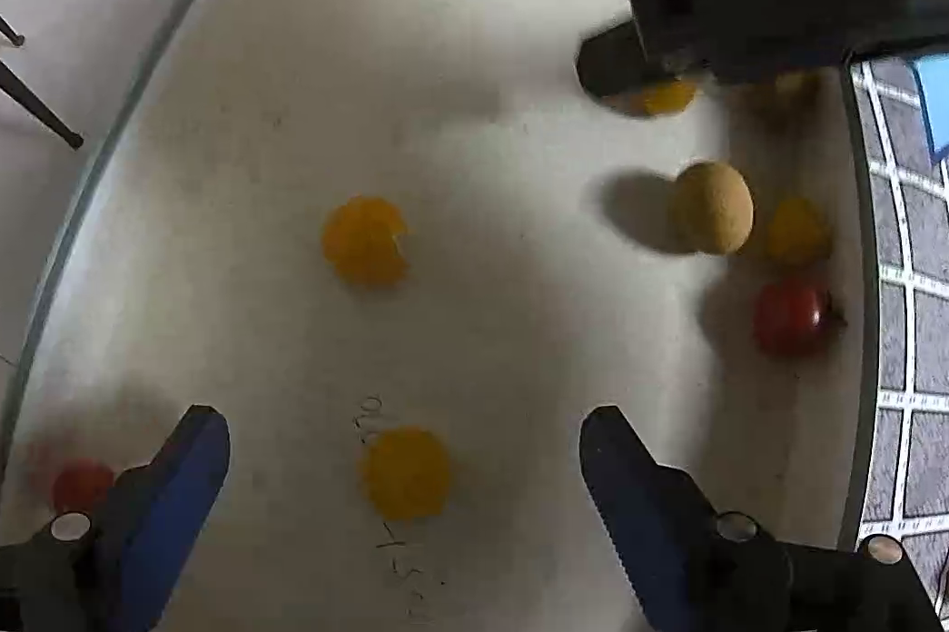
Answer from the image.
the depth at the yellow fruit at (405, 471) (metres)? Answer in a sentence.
From the lens, the yellow fruit at (405, 471) is about 0.119 m away.

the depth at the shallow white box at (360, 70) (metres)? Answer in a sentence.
From the lens, the shallow white box at (360, 70) is about 0.171 m away.

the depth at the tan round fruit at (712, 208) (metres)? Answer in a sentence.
From the lens, the tan round fruit at (712, 208) is about 0.129 m away.

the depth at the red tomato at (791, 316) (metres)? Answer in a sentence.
From the lens, the red tomato at (791, 316) is about 0.121 m away.

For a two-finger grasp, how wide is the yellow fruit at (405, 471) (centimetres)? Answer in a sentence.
For the yellow fruit at (405, 471), the width is 2.0 cm.

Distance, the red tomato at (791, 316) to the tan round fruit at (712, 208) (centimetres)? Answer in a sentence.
The estimated distance from the tan round fruit at (712, 208) to the red tomato at (791, 316) is 3.7 cm.

